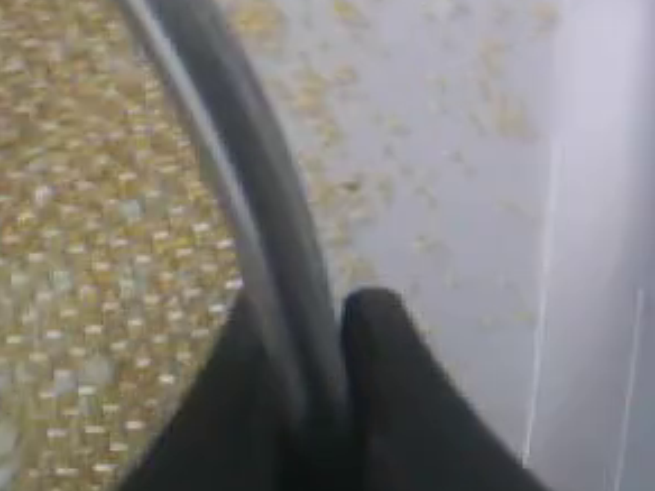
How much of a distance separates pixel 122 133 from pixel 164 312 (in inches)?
0.86

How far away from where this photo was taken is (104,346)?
0.435ft

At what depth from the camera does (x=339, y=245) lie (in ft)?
0.674

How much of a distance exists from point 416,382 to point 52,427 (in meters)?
0.056

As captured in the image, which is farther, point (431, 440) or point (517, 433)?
point (517, 433)

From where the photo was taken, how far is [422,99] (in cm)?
20.2

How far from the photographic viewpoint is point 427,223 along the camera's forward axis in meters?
0.206

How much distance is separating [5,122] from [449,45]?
0.321ft

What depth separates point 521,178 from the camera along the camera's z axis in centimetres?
20.5

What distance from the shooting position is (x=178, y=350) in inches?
5.24

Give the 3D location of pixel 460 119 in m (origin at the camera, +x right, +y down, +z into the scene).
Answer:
(0.025, -0.023, 0.203)

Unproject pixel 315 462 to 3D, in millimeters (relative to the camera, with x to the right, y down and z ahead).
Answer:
(-1, 18, 93)

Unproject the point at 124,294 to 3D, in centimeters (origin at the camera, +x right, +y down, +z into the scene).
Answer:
(-2.4, 0.6, 13.1)

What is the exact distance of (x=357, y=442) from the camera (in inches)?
3.65

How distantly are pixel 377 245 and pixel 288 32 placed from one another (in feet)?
0.140

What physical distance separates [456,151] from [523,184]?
0.014m

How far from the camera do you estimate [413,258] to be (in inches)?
8.14

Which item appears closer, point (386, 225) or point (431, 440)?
point (431, 440)

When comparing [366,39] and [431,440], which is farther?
[366,39]

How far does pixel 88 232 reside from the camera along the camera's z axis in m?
0.130
